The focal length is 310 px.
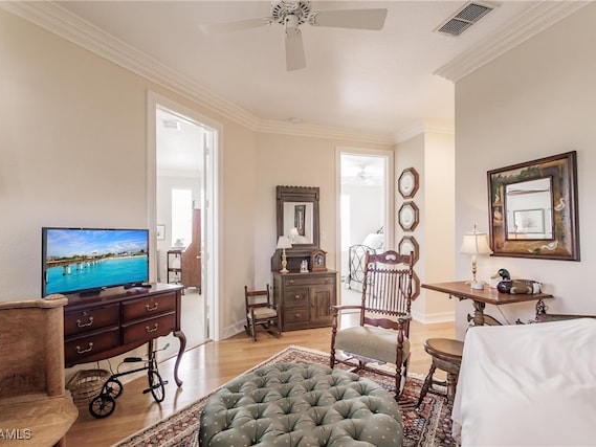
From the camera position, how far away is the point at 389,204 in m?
5.20

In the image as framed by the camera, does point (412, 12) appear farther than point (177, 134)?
No

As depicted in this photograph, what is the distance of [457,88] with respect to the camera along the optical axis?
3.10 metres

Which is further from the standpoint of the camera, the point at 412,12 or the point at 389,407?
the point at 412,12

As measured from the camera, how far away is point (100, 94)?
8.56 ft

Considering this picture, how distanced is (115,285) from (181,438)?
47.3 inches

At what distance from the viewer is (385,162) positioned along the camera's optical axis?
209 inches

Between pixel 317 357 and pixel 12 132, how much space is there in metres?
3.18

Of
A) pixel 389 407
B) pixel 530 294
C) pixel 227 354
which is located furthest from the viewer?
pixel 227 354

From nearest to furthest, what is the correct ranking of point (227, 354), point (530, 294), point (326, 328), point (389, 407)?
point (389, 407) < point (530, 294) < point (227, 354) < point (326, 328)

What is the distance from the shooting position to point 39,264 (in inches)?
87.5

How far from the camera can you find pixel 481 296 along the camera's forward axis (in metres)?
2.23

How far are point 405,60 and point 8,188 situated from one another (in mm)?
3320

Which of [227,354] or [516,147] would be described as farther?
[227,354]

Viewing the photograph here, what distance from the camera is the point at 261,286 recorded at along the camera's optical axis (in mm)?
4529

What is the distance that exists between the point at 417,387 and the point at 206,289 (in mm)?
2594

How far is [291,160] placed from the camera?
4745 millimetres

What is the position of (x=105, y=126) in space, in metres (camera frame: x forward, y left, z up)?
(2.65, 1.65, 0.83)

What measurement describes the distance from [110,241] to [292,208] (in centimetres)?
270

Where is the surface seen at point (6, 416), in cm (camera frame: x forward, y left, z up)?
(137, 129, -85)

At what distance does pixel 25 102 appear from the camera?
84.5 inches

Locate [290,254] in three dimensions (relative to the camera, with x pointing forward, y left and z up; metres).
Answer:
(4.59, 0.11, -0.46)

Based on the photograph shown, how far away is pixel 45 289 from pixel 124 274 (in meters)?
0.54
